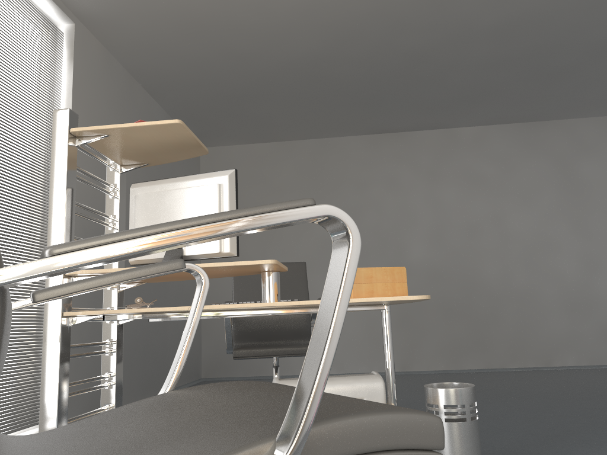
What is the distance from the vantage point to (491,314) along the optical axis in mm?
6213

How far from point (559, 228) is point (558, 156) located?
0.89 meters

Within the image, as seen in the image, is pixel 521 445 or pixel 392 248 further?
pixel 392 248

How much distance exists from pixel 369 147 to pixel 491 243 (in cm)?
191

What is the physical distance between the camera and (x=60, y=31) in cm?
385

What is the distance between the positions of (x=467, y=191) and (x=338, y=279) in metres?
6.27

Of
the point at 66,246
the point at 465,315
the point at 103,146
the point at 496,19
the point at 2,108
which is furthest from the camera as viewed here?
the point at 465,315

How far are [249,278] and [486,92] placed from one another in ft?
12.1

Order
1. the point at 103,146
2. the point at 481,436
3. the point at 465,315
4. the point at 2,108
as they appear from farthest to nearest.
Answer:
the point at 465,315, the point at 2,108, the point at 481,436, the point at 103,146

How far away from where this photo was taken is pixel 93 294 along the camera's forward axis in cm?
398

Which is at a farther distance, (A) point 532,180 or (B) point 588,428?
(A) point 532,180

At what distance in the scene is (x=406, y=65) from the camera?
195 inches

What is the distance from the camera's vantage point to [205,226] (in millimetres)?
503

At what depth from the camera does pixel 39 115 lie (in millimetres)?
3532

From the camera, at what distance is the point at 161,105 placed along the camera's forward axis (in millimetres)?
5608

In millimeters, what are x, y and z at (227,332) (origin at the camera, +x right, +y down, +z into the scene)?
(-417, 577, 2898)

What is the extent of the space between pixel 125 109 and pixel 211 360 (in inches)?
128

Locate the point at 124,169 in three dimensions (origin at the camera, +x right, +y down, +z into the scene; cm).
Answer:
(-89, -29, 261)

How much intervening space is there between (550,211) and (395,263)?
1959 mm

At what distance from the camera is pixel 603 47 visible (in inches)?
187

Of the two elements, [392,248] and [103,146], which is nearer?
[103,146]

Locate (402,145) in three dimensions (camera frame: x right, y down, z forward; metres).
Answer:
(1.26, -1.04, 6.69)

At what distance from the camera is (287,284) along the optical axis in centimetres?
336
